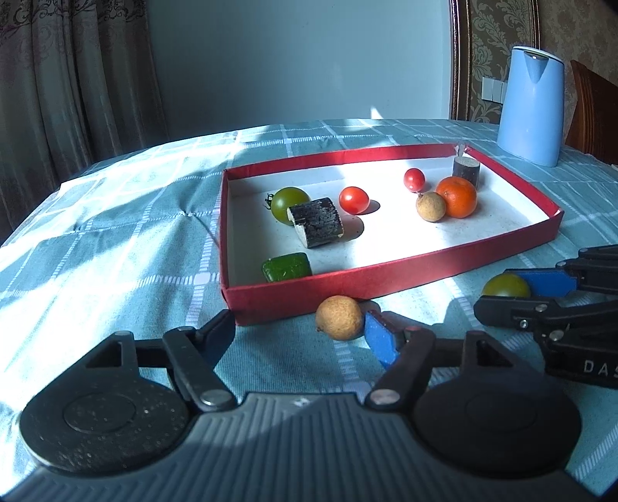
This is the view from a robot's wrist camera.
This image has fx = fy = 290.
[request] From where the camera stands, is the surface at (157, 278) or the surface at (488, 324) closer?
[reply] Pretty sure it's the surface at (488, 324).
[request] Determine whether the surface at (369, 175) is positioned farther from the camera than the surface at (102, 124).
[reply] No.
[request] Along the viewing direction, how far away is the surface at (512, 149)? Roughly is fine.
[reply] The camera is 43 centimeters from the surface at (512, 149).
